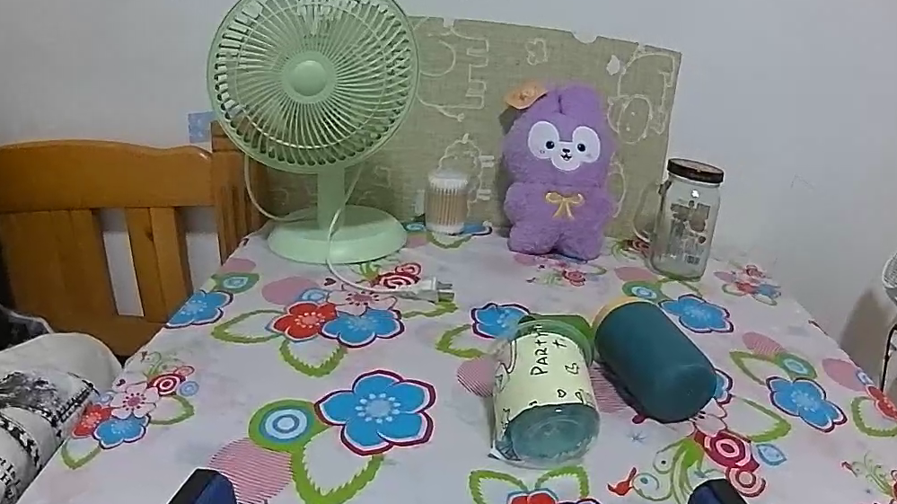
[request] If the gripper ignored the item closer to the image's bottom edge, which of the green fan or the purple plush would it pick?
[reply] the green fan
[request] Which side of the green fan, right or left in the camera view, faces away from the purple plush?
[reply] left
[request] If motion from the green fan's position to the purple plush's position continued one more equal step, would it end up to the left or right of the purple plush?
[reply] right
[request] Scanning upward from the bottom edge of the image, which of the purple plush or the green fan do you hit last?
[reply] the green fan
